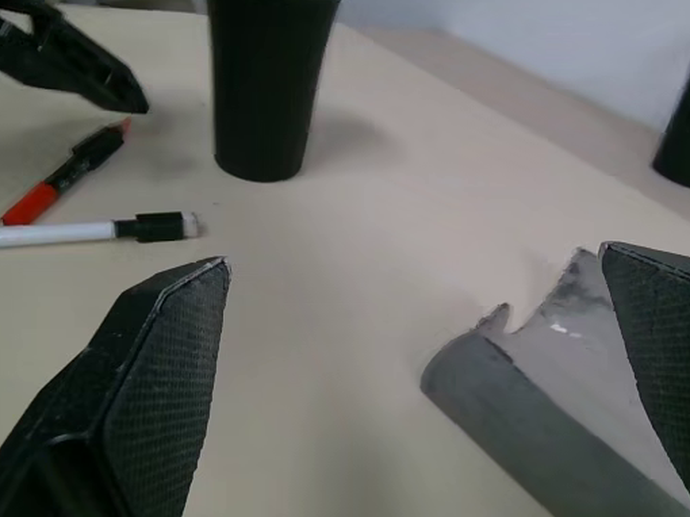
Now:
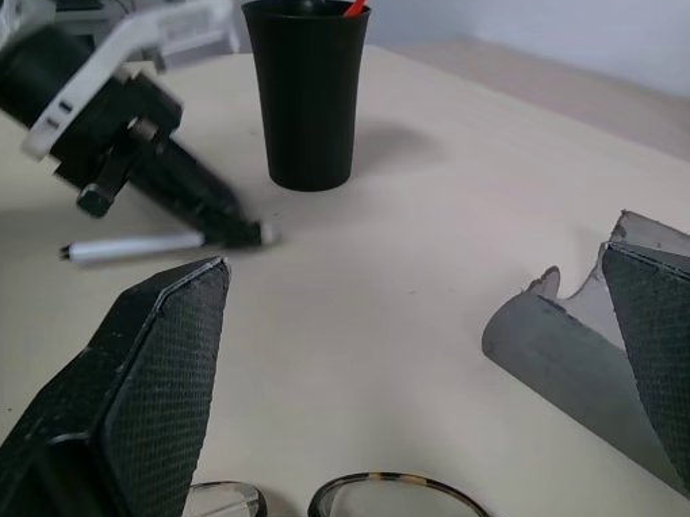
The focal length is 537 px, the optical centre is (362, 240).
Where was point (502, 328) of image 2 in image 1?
[445, 368]
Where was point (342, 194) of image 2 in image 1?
[290, 188]
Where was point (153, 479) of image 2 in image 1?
on the gripper
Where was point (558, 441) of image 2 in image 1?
[490, 501]
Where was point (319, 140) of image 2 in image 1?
[272, 128]
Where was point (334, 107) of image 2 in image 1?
[292, 95]
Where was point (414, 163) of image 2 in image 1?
[371, 161]
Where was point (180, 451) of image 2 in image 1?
on the gripper
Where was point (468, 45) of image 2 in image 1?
[439, 38]
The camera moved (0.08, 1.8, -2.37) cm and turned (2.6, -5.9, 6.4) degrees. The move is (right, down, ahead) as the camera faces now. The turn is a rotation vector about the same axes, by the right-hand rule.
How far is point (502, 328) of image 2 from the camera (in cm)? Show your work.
Match in image 1: (445, 368)
Lens distortion: small
With the camera's turn undone = (445, 368) rotated by (-2.6, 5.9, -6.4) degrees = (520, 384)
Disparity in y = 384 − 328 = 56 px
Pixels from centre = 384 − 240 = 144 px
Depth = (focal length × move down − pixels from centre × move ahead) ÷ disparity = (537 × 1.8 − 144 × (-2.37)) ÷ 56 = (966.6 − (-341.28)) ÷ 56 = 1307.88 ÷ 56 = 23.4 cm
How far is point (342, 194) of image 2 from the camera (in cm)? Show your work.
Match in image 1: (290, 188)
Lens distortion: small
With the camera's turn undone = (290, 188) rotated by (-2.6, 5.9, -6.4) degrees = (342, 218)
Disparity in y = 218 − 194 = 24 px
Pixels from centre = 218 − 240 = -22 px
Depth = (focal length × move down − pixels from centre × move ahead) ÷ disparity = (537 × 1.8 − (-22) × (-2.37)) ÷ 24 = (966.6 − 52.14) ÷ 24 = 914.46 ÷ 24 = 38.1 cm
